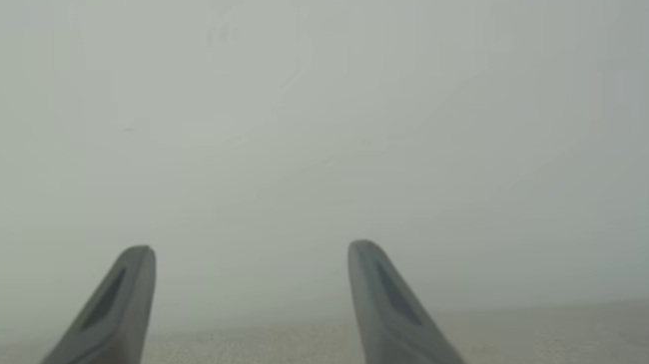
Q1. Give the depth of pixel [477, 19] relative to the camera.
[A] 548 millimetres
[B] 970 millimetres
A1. [A] 548 millimetres

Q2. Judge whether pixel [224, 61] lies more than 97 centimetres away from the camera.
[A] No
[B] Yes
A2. [A] No

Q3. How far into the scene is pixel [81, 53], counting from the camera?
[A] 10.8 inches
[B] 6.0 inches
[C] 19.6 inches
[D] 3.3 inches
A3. [C] 19.6 inches

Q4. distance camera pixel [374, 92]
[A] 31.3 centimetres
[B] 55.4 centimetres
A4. [B] 55.4 centimetres

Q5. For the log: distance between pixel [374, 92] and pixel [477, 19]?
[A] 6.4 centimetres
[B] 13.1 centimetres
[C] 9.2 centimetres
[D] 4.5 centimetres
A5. [B] 13.1 centimetres

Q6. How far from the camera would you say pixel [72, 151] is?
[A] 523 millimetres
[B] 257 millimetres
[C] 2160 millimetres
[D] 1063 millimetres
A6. [A] 523 millimetres

